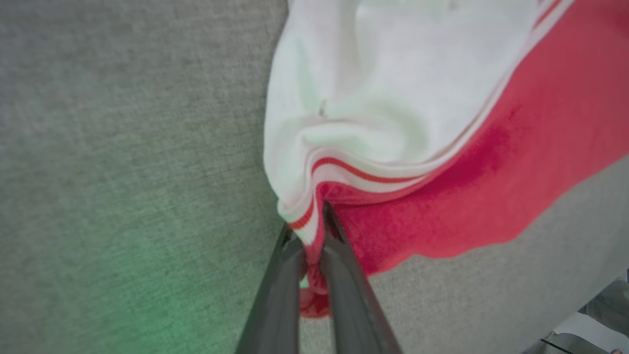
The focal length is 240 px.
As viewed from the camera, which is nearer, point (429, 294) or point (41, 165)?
point (41, 165)

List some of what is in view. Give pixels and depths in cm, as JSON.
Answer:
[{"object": "garment", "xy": [491, 172], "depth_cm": 11.9}]

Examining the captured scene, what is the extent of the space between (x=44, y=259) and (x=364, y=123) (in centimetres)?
12.8

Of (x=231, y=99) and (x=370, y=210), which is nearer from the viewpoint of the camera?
(x=231, y=99)

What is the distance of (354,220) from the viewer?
0.348 feet

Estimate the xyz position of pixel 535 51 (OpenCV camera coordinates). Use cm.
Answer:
(10.9, -5.6, 11.3)

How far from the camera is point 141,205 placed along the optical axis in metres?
0.09

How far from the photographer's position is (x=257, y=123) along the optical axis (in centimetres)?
8.8

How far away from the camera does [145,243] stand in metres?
0.09

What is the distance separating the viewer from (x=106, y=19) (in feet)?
0.25

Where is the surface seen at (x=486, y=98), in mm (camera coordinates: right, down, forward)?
(81, -32, 111)

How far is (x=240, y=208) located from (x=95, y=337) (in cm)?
7.5

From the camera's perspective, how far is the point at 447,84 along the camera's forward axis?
0.338 feet

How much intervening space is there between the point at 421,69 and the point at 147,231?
0.12m

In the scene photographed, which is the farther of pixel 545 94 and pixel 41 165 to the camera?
pixel 545 94

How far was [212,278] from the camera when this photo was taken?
0.302 ft

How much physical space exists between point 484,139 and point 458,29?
0.06 m

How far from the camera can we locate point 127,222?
0.277ft
